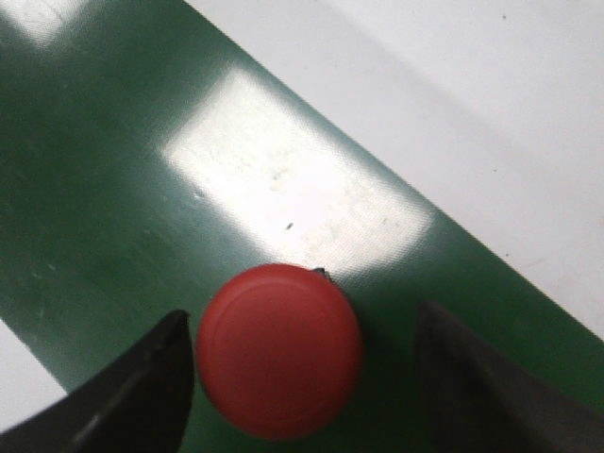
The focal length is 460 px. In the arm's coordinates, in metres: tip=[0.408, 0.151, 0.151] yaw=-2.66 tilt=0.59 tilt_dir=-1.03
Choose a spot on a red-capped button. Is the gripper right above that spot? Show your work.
Red-capped button: pixel (279, 346)
Going straight down, the gripper lands at: (310, 343)
Error right in the image ≈ -0.006 m
Error up in the image ≈ 0.000 m
Image right, in the arm's axes = (cos(yaw), sin(yaw)) = (cos(-2.66), sin(-2.66)) = (-0.886, -0.463)
Image up, in the arm's axes = (-sin(yaw), cos(yaw)) = (0.463, -0.886)
Move = error right × image right + error up × image up = -0.006 × (-0.886, -0.463) + 0.000 × (0.463, -0.886) = (0.005, 0.003) m
Target = tip + move = (0.408, 0.151) + (0.005, 0.003) = (0.413, 0.154) m
Distance to move = √(0.005² + 0.003²) = 0.006 m
Lined up (within 0.02 m)? 0.006 < 0.02, so yes
